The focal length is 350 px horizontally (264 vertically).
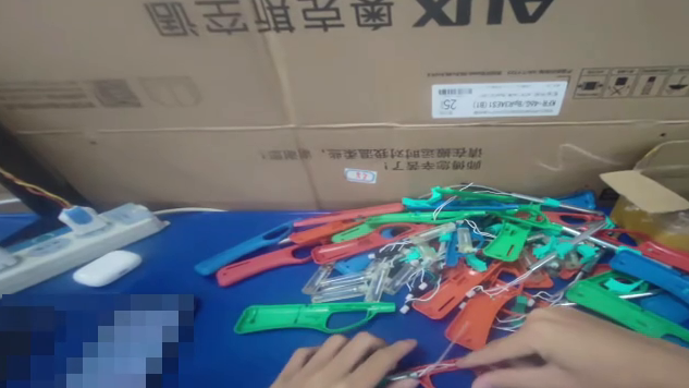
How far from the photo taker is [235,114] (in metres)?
0.456

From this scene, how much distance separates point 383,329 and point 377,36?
37.6 cm

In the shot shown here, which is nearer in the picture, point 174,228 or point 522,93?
point 522,93

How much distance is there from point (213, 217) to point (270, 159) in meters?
0.165

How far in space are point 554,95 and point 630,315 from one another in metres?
0.305

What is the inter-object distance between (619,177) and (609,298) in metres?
0.185

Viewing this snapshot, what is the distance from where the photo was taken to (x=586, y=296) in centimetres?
29.8

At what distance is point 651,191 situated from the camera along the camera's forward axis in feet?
1.058

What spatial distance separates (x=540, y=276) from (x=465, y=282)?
8.7 centimetres

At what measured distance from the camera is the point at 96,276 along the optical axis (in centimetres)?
46.1

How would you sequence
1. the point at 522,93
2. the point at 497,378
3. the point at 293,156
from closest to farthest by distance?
the point at 497,378
the point at 522,93
the point at 293,156

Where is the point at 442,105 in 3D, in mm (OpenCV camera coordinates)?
(112, -132, 386)

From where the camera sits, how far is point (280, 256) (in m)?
0.441

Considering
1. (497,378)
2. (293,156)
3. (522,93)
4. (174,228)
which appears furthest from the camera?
(174,228)

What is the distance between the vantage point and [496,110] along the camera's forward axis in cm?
37.8

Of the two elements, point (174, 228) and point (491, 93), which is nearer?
point (491, 93)

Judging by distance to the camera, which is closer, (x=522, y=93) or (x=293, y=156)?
(x=522, y=93)

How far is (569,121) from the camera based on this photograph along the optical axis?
36.8cm

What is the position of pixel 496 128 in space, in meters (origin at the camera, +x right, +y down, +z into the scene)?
(0.183, -0.104, 0.395)

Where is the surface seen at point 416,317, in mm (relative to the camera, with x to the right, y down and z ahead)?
(71, 161, 329)

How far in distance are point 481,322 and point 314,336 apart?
0.516 feet

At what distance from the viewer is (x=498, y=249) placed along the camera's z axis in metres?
0.361

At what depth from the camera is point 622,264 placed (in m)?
0.320
